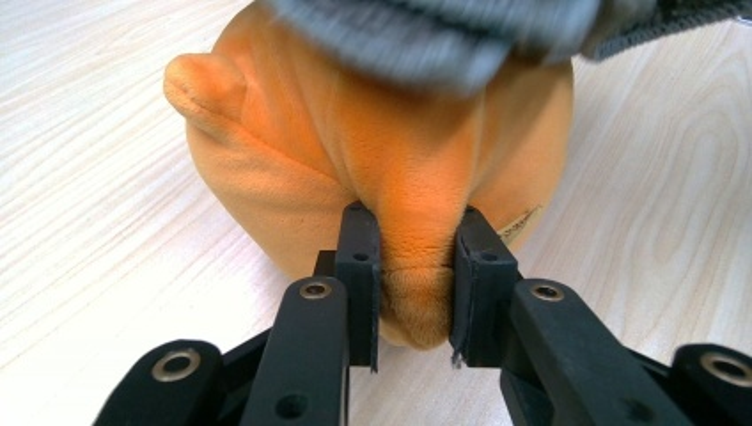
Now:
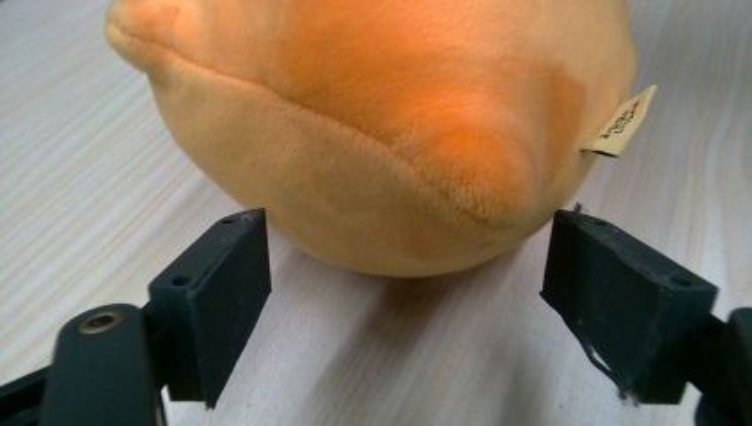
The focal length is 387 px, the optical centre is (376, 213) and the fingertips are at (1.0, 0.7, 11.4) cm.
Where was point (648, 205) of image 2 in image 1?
[572, 269]
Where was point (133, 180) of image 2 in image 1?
[138, 184]
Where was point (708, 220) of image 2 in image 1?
[616, 289]
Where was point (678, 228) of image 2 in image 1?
[591, 293]
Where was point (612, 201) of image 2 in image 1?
[544, 262]
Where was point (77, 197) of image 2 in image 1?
[84, 193]
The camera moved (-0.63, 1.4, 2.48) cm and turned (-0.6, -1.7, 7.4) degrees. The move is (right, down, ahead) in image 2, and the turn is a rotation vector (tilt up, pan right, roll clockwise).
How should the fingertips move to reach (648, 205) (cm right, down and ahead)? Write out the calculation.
Match in image 1: (572, 269)
Lens distortion: small
Corrected for the turn = (572, 269) rotated by (0.6, 1.7, -7.4) degrees = (592, 239)
Shift in x = 592 - 648 = -56 px
Pixels from centre = 592 - 376 = 216 px
Depth = (focal length * move right - pixels from centre * move ahead) / shift = (387 * (-0.63) - 216 * 2.48) / (-56) = (-243.81 - 535.68) / (-56) = -779.49 / (-56) = 13.9 cm
Right of the camera = (x - centre x) * depth / focal length = (648 - 376) * 13.9 / 387 = 9.8 cm
Down from the camera = (y - centre y) * depth / focal length = (205 - 213) * 13.9 / 387 = -0.3 cm
Offset = (right, down, depth) - fingertips = (9.8, -0.3, 13.9) - (1.0, 0.7, 11.4) = (8.8, -1.0, 2.5) cm
Is that point where the fingertips would close? no
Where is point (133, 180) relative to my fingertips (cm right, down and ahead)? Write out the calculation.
Match in image 1: (138, 184)
Lens distortion: small
Corrected for the turn = (138, 184) rotated by (0.6, 1.7, -7.4) degrees = (151, 210)
Shift in y = 210 - 180 = 30 px
Pixels from centre = 210 - 213 = -3 px
Depth = (focal length * move down - pixels from centre * move ahead) / shift = (387 * 1.4 - (-3) * 2.48) / 30 = (541.8 - (-7.44)) / 30 = 549.24 / 30 = 18.3 cm
Right of the camera = (x - centre x) * depth / focal length = (133 - 376) * 18.3 / 387 = -11.5 cm
Down from the camera = (y - centre y) * depth / focal length = (180 - 213) * 18.3 / 387 = -1.6 cm
Offset = (right, down, depth) - fingertips = (-11.5, -1.6, 18.3) - (1.0, 0.7, 11.4) = (-12.5, -2.3, 6.9) cm
Is that point where the fingertips would close? no
